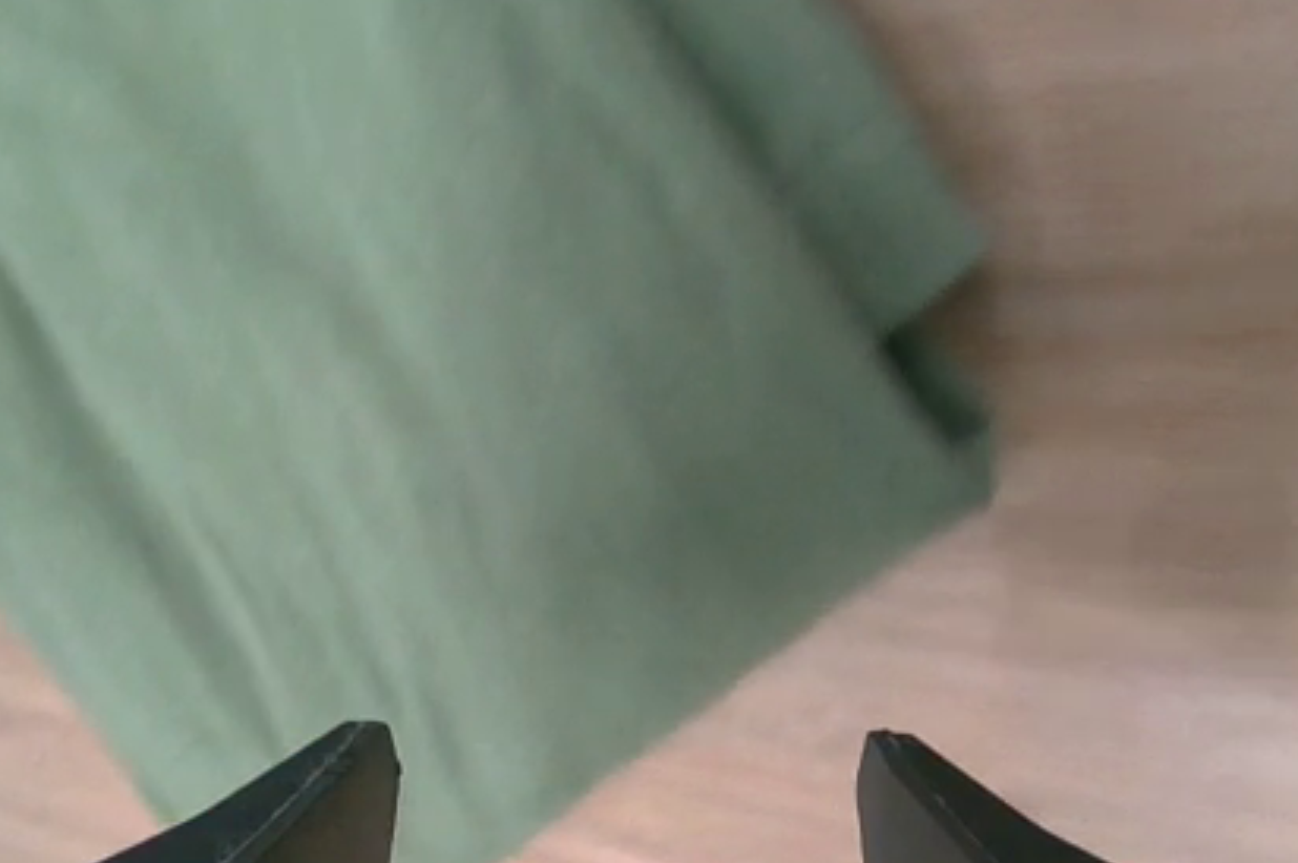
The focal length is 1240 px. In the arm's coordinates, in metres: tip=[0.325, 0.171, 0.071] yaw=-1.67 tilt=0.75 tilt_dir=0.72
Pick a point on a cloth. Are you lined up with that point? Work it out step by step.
Cloth: pixel (360, 275)
Where the gripper would land if lowered vertically: (786, 639)
Gap right in the picture: about -0.071 m
Gap up in the picture: about 0.047 m
Picture right, in the arm's axes = (cos(yaw), sin(yaw)) = (cos(-1.67), sin(-1.67)) = (-0.099, -0.995)
Picture up, in the arm's axes = (-sin(yaw), cos(yaw)) = (0.995, -0.099)
Move = gap right * picture right + gap up * picture up = -0.071 * (-0.099, -0.995) + 0.047 * (0.995, -0.099) = (0.054, 0.066) m
New position = tip + move = (0.325, 0.171) + (0.054, 0.066) = (0.379, 0.237) m
Distance to move = sqrt(0.054^2 + 0.066^2) = 0.085 m
Lined up (within 0.02 m)? 0.085 >= 0.02, so no
